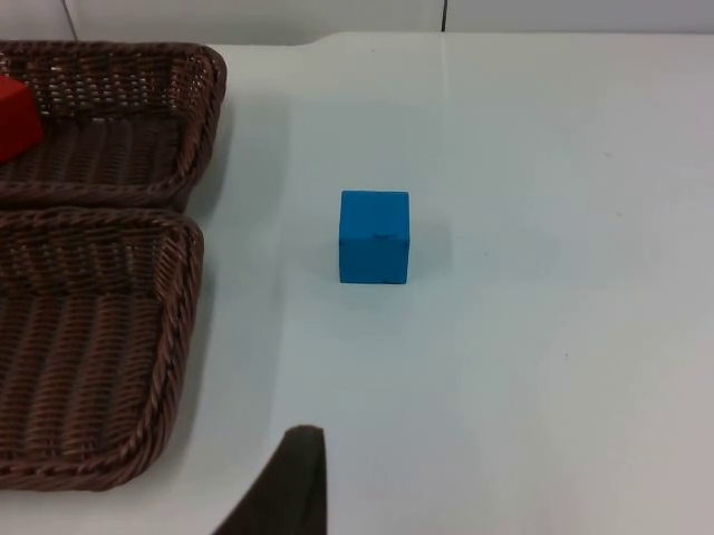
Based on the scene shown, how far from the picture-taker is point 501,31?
72.3 centimetres

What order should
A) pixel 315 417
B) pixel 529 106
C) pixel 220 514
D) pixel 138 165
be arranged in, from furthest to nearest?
pixel 529 106, pixel 138 165, pixel 315 417, pixel 220 514

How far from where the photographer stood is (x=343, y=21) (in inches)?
28.41

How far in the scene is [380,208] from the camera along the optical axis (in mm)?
480

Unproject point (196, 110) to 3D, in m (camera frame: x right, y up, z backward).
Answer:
(-0.126, 0.140, -0.545)

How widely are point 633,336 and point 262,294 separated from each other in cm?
26.0

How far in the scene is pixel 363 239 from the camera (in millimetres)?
464

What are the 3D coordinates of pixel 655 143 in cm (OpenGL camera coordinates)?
(26.3, 12.6, -60.2)

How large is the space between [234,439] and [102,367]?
9.9 centimetres

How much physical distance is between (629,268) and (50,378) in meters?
0.409

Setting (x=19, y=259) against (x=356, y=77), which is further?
(x=356, y=77)

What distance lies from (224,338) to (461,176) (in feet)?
0.806

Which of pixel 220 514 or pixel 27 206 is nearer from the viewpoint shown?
pixel 220 514

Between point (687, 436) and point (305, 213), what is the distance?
1.030ft

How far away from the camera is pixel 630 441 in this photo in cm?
41.7

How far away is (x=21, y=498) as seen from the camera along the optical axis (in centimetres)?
39.6

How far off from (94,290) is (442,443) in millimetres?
259

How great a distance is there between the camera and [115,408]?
418 mm

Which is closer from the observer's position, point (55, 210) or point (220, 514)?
point (220, 514)

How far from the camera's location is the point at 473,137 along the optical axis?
60.9cm

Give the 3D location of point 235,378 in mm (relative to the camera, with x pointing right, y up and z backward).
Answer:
(-79, -60, -448)

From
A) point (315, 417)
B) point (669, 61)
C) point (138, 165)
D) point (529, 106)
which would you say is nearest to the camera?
point (315, 417)

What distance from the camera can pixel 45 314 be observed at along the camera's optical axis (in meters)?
0.465
